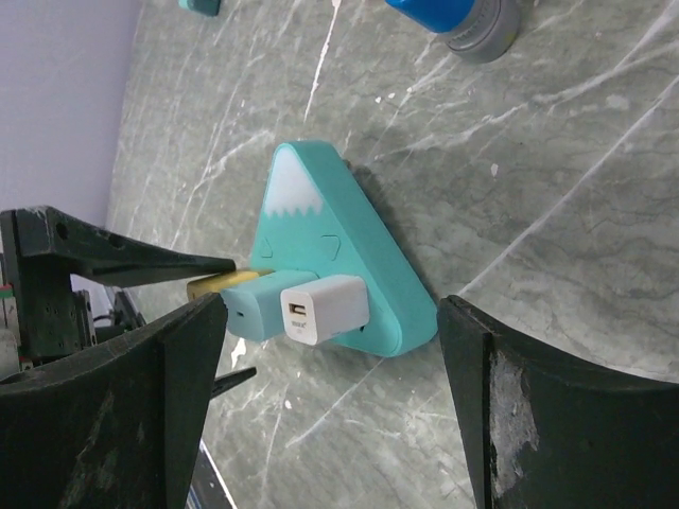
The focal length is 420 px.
<question>If a cloth is pulled across the picture starting from the right edge, which gets covered first: the teal power strip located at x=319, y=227 or the yellow plug located at x=213, y=283?</question>
<answer>the teal power strip</answer>
<question>If the image were rotated 90 degrees counterclockwise, would the white plug located at x=324, y=308 be above or below the yellow plug located at x=213, y=283?</question>
<answer>above</answer>
